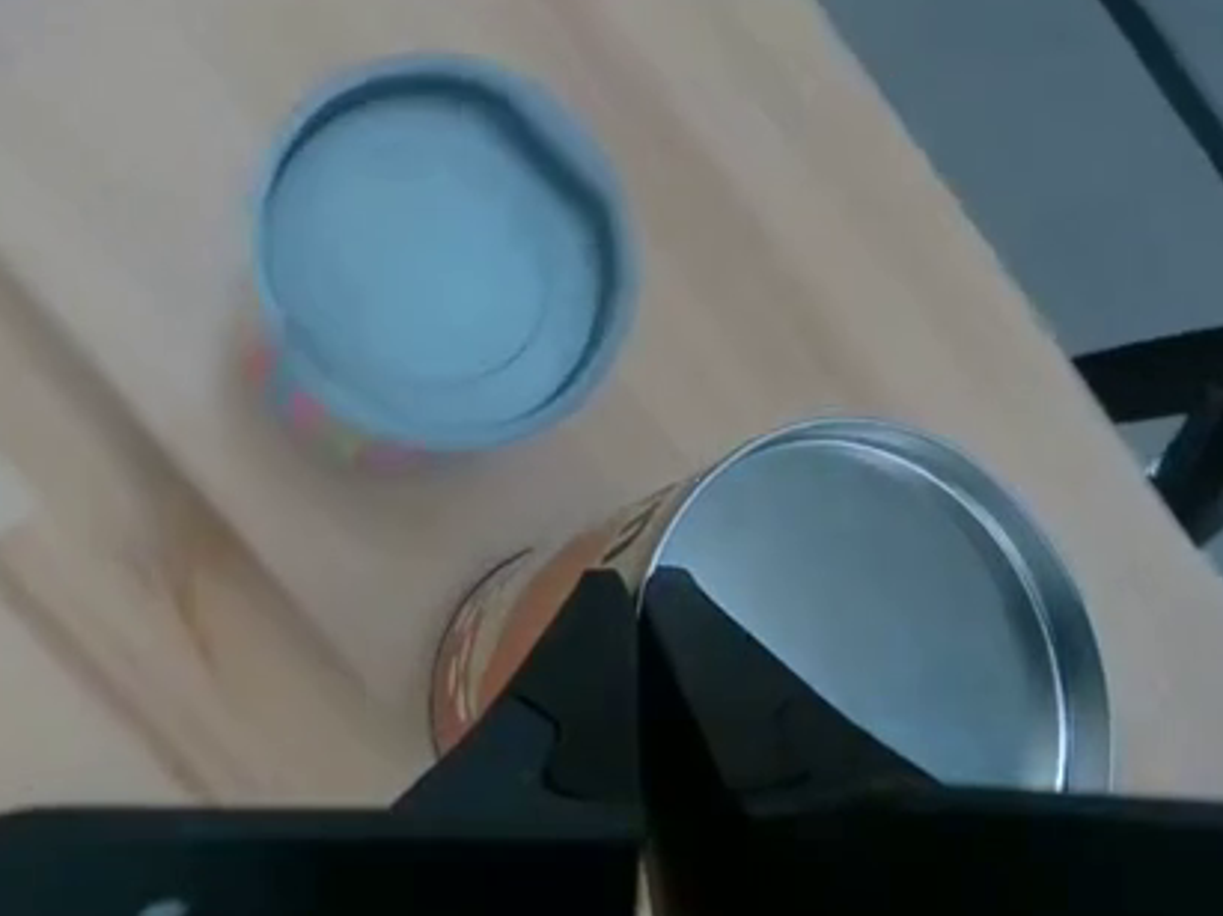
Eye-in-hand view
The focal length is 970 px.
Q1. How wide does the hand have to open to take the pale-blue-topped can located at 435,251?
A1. 6.1cm

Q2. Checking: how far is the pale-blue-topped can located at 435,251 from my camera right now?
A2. 15.4cm

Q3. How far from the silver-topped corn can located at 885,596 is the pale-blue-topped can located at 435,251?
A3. 8.4cm

